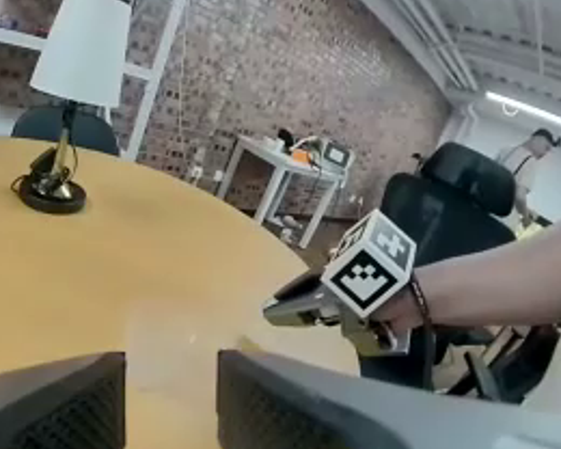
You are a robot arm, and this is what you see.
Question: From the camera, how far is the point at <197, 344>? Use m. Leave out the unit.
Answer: 0.406

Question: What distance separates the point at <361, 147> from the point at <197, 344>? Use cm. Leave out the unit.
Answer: 466.5

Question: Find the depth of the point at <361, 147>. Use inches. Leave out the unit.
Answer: 185.9

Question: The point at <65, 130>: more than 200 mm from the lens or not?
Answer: yes

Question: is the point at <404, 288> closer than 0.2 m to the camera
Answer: no

